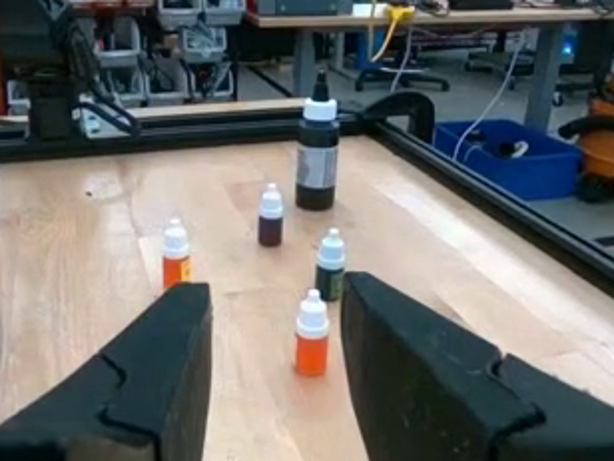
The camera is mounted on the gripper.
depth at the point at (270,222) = 50.7 centimetres
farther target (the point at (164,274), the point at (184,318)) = the point at (164,274)
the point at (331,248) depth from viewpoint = 43.2 centimetres
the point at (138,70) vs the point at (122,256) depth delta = 163.6 centimetres
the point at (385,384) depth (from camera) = 8.8 centimetres
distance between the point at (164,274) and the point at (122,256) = 5.5 centimetres
